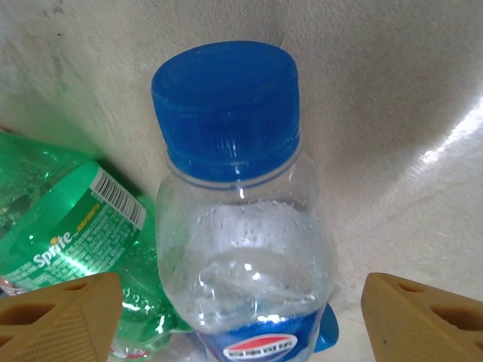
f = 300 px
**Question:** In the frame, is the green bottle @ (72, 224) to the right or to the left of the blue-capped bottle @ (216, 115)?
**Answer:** left

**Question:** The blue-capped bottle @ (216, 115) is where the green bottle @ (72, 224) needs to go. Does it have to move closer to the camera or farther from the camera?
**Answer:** closer

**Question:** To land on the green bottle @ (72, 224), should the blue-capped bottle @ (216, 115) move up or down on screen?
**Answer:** down

